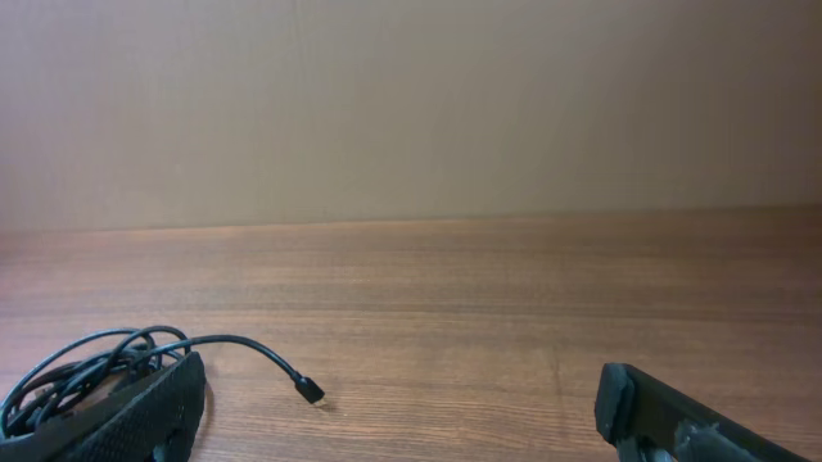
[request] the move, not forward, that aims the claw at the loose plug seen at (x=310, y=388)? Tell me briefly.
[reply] Shift 7.6 cm left and 17.3 cm down.
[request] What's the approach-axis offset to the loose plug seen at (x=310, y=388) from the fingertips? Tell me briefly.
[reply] Around 16.9 cm to go.
